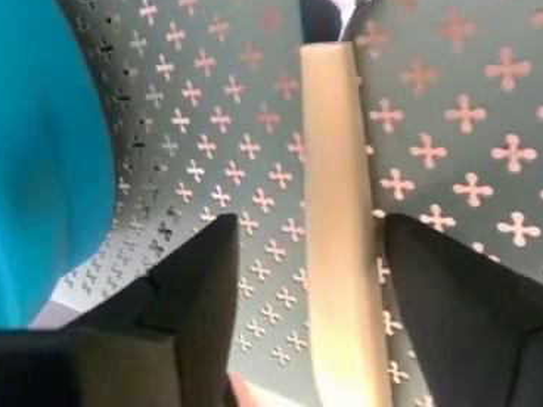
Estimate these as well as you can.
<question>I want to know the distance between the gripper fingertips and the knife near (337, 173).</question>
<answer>Around 2.1 cm</answer>
